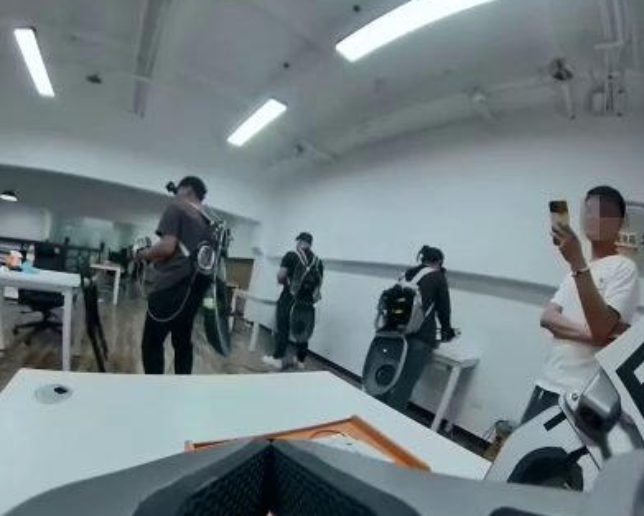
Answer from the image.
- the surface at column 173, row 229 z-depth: 1.3 m
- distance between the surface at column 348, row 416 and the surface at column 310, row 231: 3.6 m
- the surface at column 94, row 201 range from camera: 3.2 m
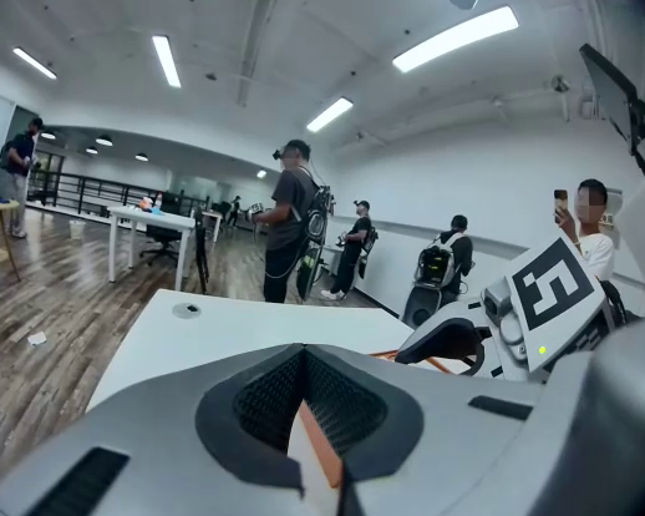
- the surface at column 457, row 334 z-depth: 0.2 m
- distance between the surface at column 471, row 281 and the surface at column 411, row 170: 1.9 m
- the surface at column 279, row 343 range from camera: 0.4 m
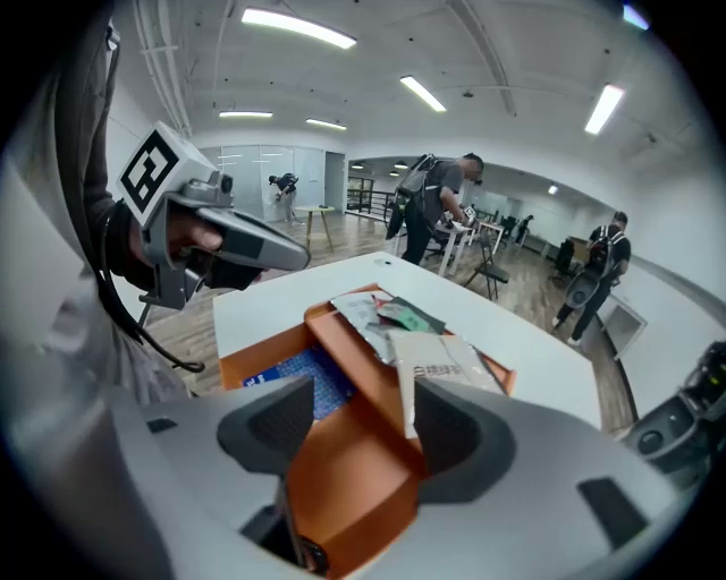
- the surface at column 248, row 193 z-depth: 3.7 m
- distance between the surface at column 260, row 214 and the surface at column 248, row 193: 0.7 m
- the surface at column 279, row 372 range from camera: 0.2 m
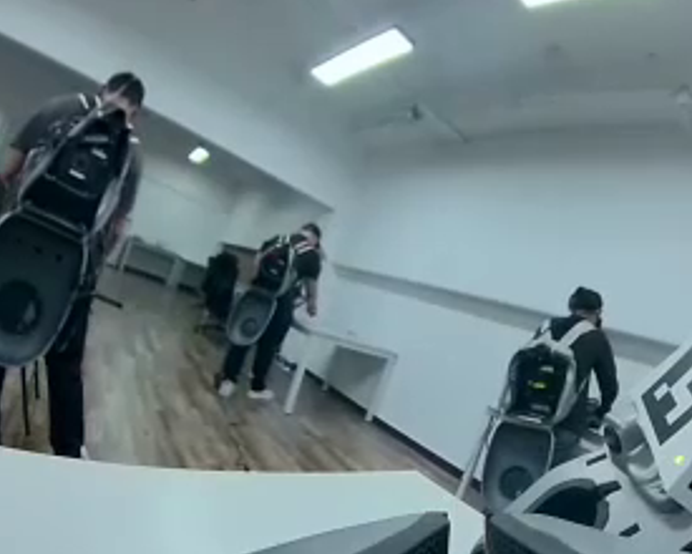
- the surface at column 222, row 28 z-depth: 3.8 m
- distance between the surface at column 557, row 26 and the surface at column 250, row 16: 2.9 m
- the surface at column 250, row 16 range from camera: 3.7 m
